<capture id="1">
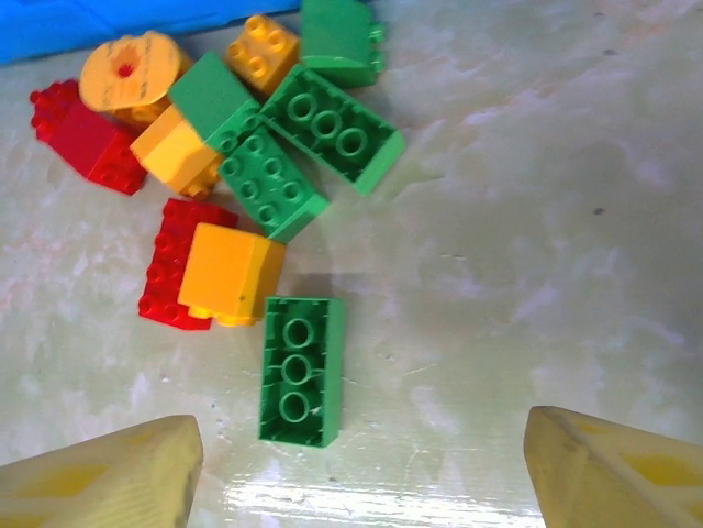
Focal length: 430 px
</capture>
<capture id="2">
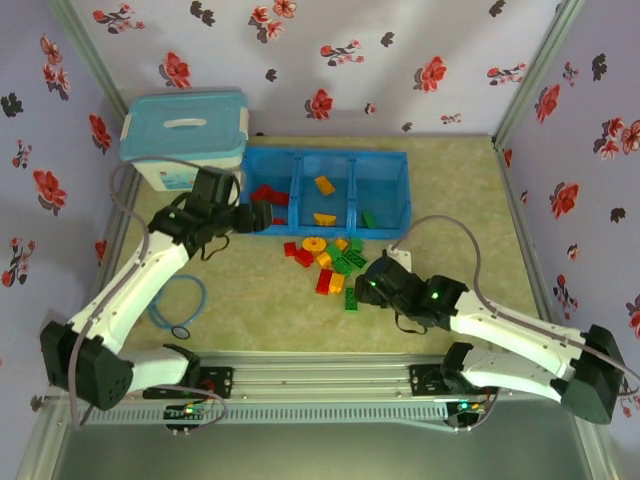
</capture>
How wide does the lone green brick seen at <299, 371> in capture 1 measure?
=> ~0.036m
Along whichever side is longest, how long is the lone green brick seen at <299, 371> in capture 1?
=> ~0.063m
